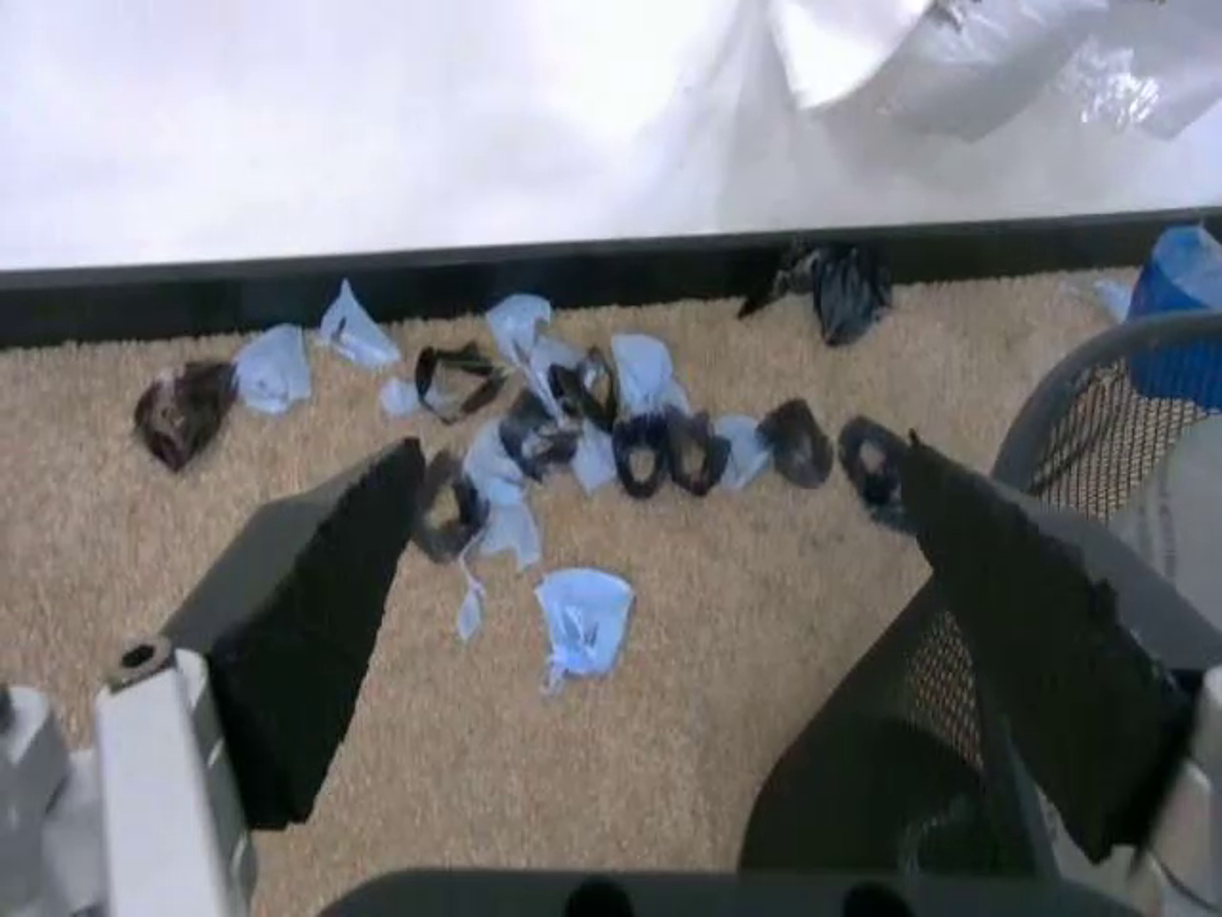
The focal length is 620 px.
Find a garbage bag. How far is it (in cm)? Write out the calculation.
Position in the image: (350, 333)
Edges: (335, 349), (371, 320)
Span in pixels = sqrt((371 - 335)**2 + (349 - 320)**2) = 46 px
Actual span ~ 3.5 cm
Depth = focal length * actual span / span in pixels = 620 * 3.5 / 46 = 47.2 cm
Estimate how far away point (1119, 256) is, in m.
0.616
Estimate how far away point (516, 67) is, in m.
0.379
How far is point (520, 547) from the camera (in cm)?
42.5
